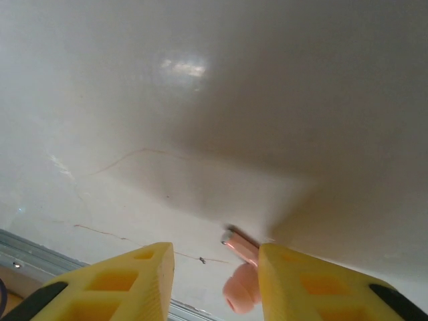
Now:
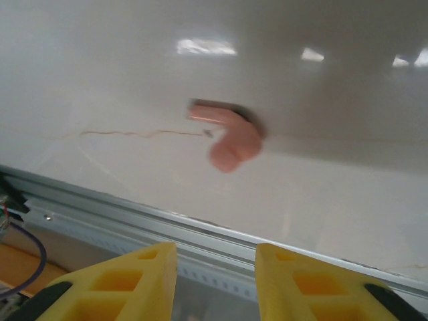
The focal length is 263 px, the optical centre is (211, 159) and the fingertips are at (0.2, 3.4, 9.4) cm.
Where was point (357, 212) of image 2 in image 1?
out of view
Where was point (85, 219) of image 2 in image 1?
[59, 273]
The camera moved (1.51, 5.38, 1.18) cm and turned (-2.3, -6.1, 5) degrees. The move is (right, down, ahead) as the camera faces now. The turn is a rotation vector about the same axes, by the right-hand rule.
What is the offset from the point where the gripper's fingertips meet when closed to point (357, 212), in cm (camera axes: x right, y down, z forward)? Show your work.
Match in image 1: out of view, so can't triangulate
Depth by eye ≈ 11.8 cm
Right of the camera = (x - centre x) · depth / focal length = (357 - 211) · 11.8 / 263 = 6.6 cm
Down from the camera = (y - centre y) · depth / focal length = (212 - 159) · 11.8 / 263 = 2.4 cm
Offset = (right, down, depth) - fingertips = (6.6, 2.4, 11.8) - (0.2, 3.4, 9.4) = (6.4, -1.0, 2.4) cm
Would closing now pinch that exact spot? no
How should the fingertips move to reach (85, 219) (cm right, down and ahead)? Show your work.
Match in image 1: (59, 273)
Lens distortion: small
With the camera's turn undone = (59, 273) rotated by (2.3, 6.1, -5) degrees = (106, 266)
Shift in y = 266 - 219 = 47 px
Pixels from centre = 266 - 159 = 107 px
Depth = (focal length · move down - pixels from centre · move ahead) / shift = (263 · 5.38 - 107 · 1.18) / 47 = (1414.94 - 126.26) / 47 = 1288.68 / 47 = 27.4 cm
Right of the camera = (x - centre x) · depth / focal length = (85 - 211) · 27.4 / 263 = -13.1 cm
Down from the camera = (y - centre y) · depth / focal length = (219 - 159) · 27.4 / 263 = 6.3 cm
Offset = (right, down, depth) - fingertips = (-13.1, 6.3, 27.4) - (0.2, 3.4, 9.4) = (-13.3, 2.9, 18.0) cm
Would closing now pinch that exact spot? no
